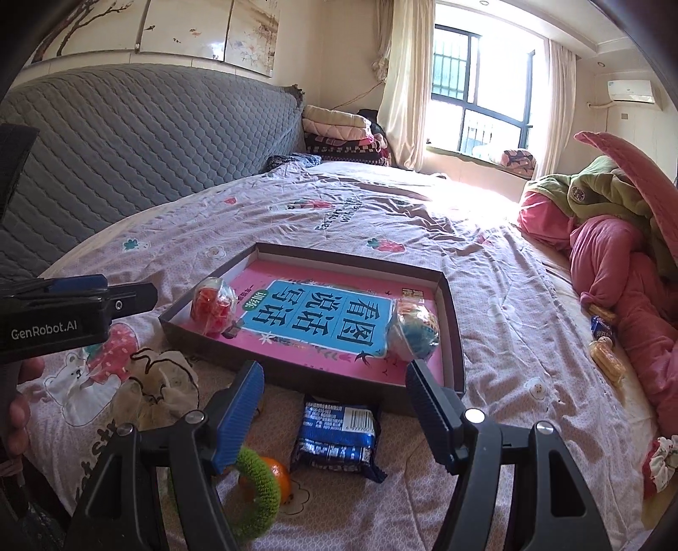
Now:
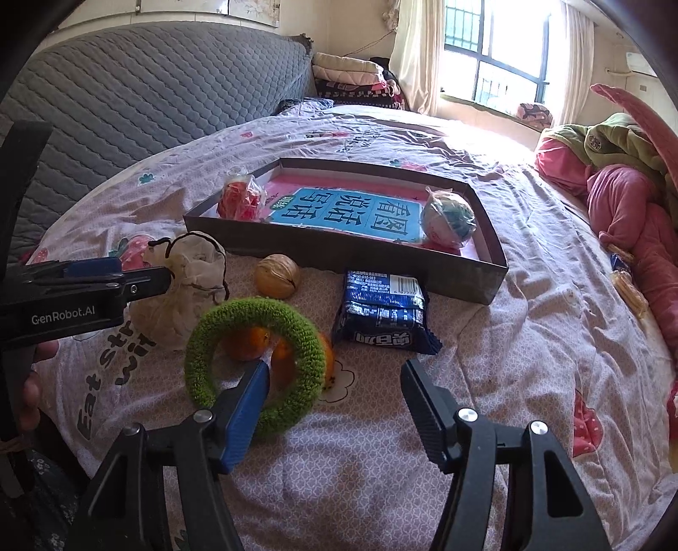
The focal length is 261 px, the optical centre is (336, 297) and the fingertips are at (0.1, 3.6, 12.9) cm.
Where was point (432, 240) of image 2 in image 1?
[395, 356]
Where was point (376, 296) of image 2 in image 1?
[328, 434]
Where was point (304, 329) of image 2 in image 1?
[260, 474]
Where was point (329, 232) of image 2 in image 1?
[292, 357]
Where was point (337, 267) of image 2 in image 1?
[300, 387]
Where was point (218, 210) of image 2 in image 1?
[191, 314]
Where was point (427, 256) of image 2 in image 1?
[382, 386]
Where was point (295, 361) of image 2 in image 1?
[254, 499]
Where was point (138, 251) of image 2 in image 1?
[119, 344]
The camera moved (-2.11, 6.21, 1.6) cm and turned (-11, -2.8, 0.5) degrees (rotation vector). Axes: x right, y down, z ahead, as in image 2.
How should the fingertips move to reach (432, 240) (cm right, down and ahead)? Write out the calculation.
Same point in image 1: (395, 356)
Lens distortion: too large to triangulate
Depth ≈ 22.7 cm
Right of the camera ≈ 9.0 cm
Down from the camera ≈ -5.3 cm
From the fingertips = (right, down, depth) - fingertips = (9.0, -5.3, 22.7) - (0.1, 3.6, 12.9) = (8.9, -8.9, 9.8) cm
Between the fingers? no
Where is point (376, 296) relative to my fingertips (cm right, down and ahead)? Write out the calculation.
Same point in image 1: (328, 434)
Lens distortion: too large to triangulate
Depth ≈ 16.2 cm
Right of the camera = (x - centre x) * depth / focal length = (376 - 336) * 16.2 / 261 = 2.5 cm
Down from the camera = (y - centre y) * depth / focal length = (296 - 297) * 16.2 / 261 = -0.1 cm
From the fingertips = (right, down, depth) - fingertips = (2.5, -0.1, 16.2) - (0.1, 3.6, 12.9) = (2.4, -3.7, 3.3) cm
Between the fingers? no
